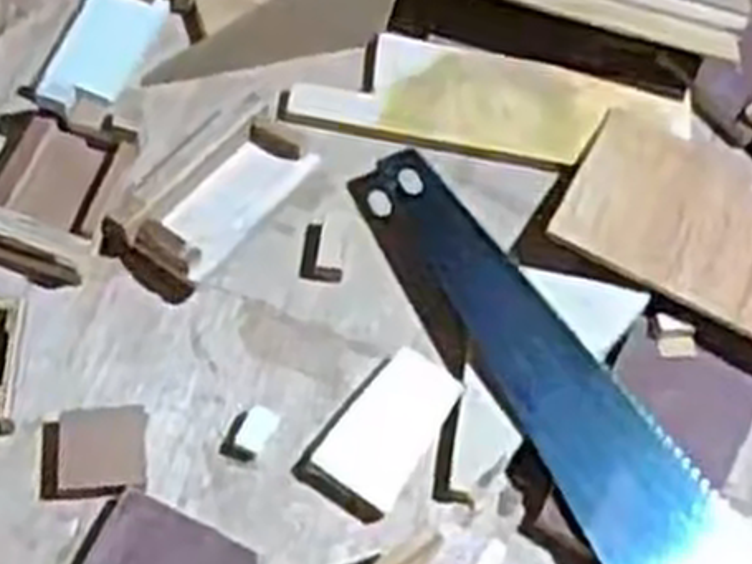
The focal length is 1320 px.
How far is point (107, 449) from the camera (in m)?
0.771
